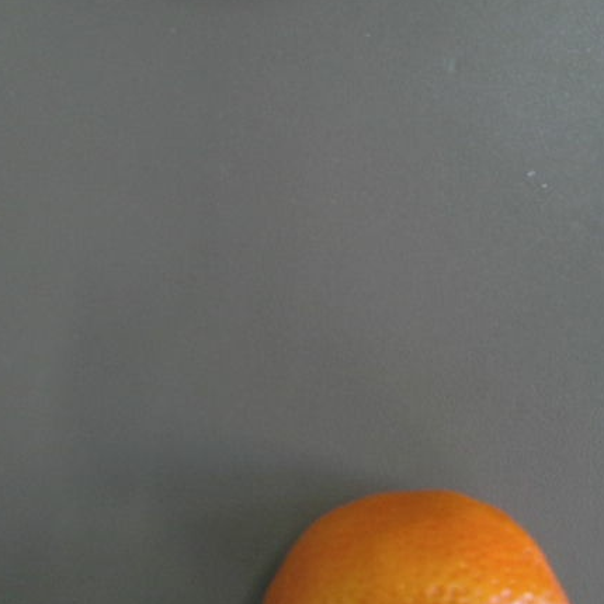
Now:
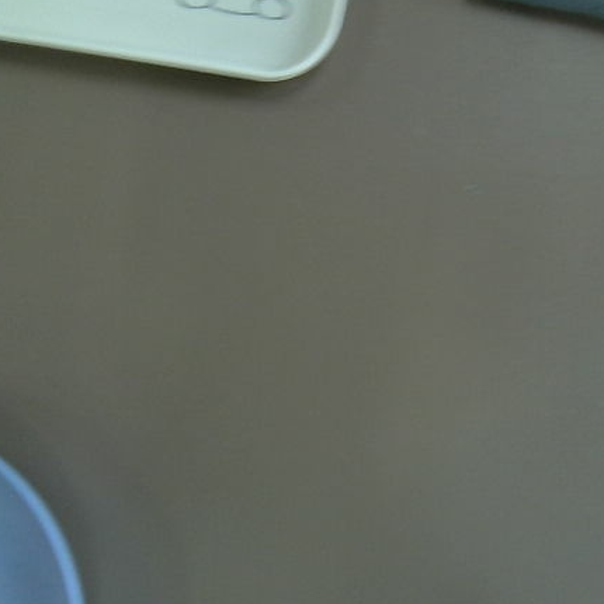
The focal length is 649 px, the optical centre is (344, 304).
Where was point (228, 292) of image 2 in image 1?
[60, 326]
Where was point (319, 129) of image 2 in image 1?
[253, 55]
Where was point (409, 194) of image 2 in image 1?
[399, 186]
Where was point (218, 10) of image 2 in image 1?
out of view
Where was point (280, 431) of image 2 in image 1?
[124, 586]
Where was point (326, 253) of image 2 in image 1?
[242, 274]
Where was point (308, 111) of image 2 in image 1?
[237, 22]
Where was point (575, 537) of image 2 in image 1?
out of view
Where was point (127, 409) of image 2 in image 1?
out of view
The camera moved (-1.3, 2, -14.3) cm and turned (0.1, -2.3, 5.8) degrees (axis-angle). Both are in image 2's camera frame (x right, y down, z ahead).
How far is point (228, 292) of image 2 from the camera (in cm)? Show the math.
In image 1: (60, 326)
Lens distortion: small
With the camera's turn undone = (60, 326) rotated by (-0.1, 2.3, -5.8) degrees = (94, 354)
Disparity in x = 94 − 228 = -134 px
Pixels from centre = 94 − 344 = -250 px
Depth = (focal length × move right − pixels from centre × move ahead) ÷ disparity = (649 × (-1.3) − (-250) × (-14.3)) ÷ (-134) = (-843.7 − 3575) ÷ (-134) = -4418.7 ÷ (-134) = 33.0 cm
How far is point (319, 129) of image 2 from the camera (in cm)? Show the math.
In image 1: (253, 55)
Lens distortion: small
With the camera's turn undone = (253, 55) rotated by (-0.1, 2.3, -5.8) degrees = (255, 67)
Disparity in x = 255 − 319 = -64 px
Pixels from centre = 255 − 344 = -89 px
Depth = (focal length × move right − pixels from centre × move ahead) ÷ disparity = (649 × (-1.3) − (-89) × (-14.3)) ÷ (-64) = (-843.7 − 1272.7) ÷ (-64) = -2116.4 ÷ (-64) = 33.1 cm
